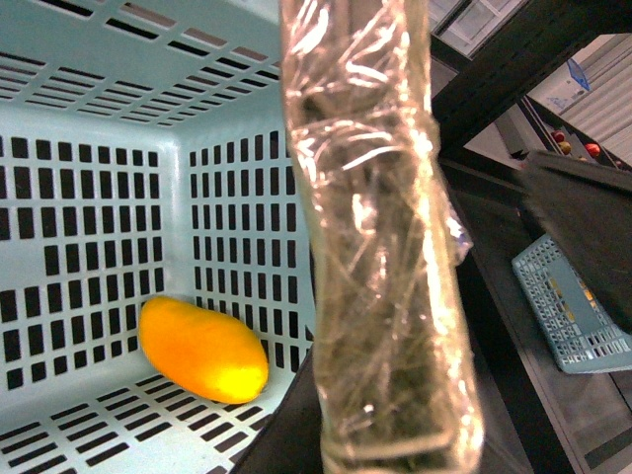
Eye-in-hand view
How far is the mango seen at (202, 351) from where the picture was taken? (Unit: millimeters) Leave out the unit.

263

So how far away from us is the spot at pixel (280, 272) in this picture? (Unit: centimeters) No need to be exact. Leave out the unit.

28

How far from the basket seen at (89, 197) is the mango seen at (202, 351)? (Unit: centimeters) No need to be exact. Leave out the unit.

14

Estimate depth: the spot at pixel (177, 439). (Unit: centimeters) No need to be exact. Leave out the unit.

23

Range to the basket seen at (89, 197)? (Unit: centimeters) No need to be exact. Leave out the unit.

29

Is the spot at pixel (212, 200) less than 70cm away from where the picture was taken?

yep

